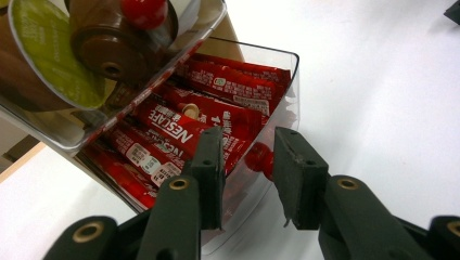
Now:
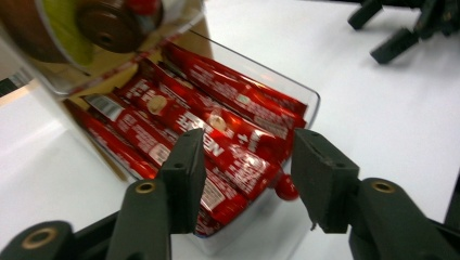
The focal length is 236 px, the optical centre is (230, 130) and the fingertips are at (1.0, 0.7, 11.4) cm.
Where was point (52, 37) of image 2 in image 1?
[44, 82]
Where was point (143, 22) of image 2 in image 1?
[157, 37]
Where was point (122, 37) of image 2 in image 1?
[129, 62]
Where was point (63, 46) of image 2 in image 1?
[60, 89]
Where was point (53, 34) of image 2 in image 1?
[43, 78]
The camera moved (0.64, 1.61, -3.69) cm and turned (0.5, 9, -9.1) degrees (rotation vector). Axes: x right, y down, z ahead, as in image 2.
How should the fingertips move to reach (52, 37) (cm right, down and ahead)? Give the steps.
Match in image 1: (44, 82)
Lens distortion: small
Corrected for the turn = (44, 82) rotated by (-0.5, -9, 9.1) degrees = (-12, 41)
Shift in x = -12 - 52 = -64 px
Pixels from centre = -12 - 230 = -242 px
Depth = (focal length × move right - pixels from centre × move ahead) / shift = (236 × 0.64 - (-242) × (-3.69)) / (-64) = (151.04 - 892.98) / (-64) = -741.94 / (-64) = 11.6 cm
Right of the camera = (x - centre x) × depth / focal length = (52 - 230) × 11.6 / 236 = -8.7 cm
Down from the camera = (y - centre y) × depth / focal length = (37 - 130) × 11.6 / 236 = -4.6 cm
Offset = (right, down, depth) - fingertips = (-8.7, -4.6, 11.6) - (1.0, 0.7, 11.4) = (-9.7, -5.3, 0.2) cm
Between the fingers? no
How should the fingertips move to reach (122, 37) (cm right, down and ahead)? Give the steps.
Match in image 1: (129, 62)
Lens distortion: small
Corrected for the turn = (129, 62) rotated by (-0.5, -9, 9.1) degrees = (95, 39)
Shift in x = 95 - 122 = -27 px
Pixels from centre = 95 - 230 = -135 px
Depth = (focal length × move right - pixels from centre × move ahead) / shift = (236 × 0.64 - (-135) × (-3.69)) / (-27) = (151.04 - 498.15) / (-27) = -347.11 / (-27) = 12.9 cm
Right of the camera = (x - centre x) × depth / focal length = (122 - 230) × 12.9 / 236 = -5.9 cm
Down from the camera = (y - centre y) × depth / focal length = (37 - 130) × 12.9 / 236 = -5.1 cm
Offset = (right, down, depth) - fingertips = (-5.9, -5.1, 12.9) - (1.0, 0.7, 11.4) = (-6.9, -5.8, 1.5) cm
Between the fingers? no
